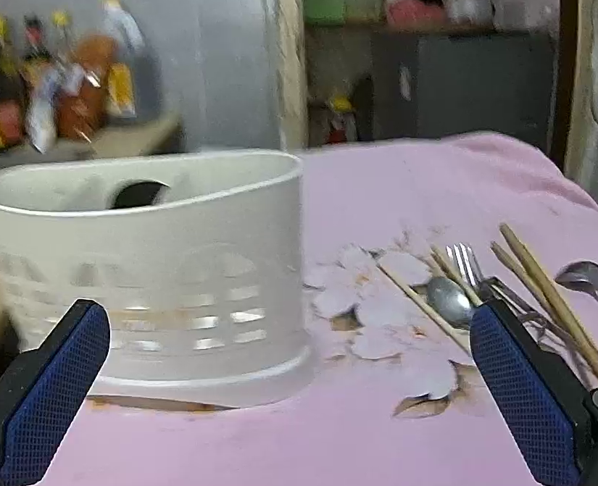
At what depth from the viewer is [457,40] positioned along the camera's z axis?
44.14 inches

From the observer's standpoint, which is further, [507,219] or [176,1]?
[176,1]

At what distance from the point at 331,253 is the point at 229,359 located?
0.571ft

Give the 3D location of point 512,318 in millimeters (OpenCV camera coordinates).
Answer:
(52, 20, 99)

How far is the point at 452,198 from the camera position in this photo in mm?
459

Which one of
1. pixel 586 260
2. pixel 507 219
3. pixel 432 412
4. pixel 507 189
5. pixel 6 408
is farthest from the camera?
pixel 507 189

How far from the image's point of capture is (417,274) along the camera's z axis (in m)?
0.35

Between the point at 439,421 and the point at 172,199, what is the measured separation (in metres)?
0.20

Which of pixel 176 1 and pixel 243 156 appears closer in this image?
pixel 243 156

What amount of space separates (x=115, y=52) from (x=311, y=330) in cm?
67.6

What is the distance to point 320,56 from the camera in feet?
6.73

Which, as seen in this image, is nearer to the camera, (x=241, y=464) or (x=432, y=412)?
(x=241, y=464)

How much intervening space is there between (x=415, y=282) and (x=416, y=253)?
1.79 inches

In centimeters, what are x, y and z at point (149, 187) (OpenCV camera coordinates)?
(-8.8, -3.1, 25.0)

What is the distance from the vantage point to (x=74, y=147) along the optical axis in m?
0.69

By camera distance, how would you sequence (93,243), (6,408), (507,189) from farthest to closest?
(507,189)
(93,243)
(6,408)

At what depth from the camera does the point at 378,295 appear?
1.068 ft

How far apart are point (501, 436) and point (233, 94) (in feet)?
2.63

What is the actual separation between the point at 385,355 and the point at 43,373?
0.22 m

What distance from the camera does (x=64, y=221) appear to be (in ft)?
0.59

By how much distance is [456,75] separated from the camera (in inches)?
46.05

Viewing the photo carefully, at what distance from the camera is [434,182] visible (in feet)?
1.61

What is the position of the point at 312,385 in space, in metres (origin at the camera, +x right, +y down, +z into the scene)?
(0.008, 0.085, 0.255)
